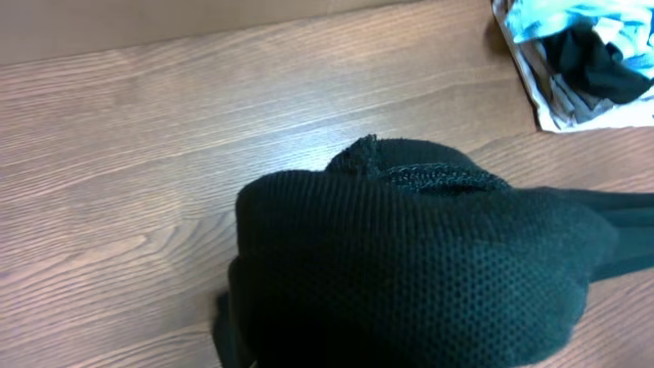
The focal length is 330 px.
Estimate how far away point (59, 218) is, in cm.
39.9
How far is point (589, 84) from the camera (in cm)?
46.1
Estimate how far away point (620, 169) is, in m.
0.559
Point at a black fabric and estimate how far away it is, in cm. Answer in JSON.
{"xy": [585, 59], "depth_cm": 44.8}
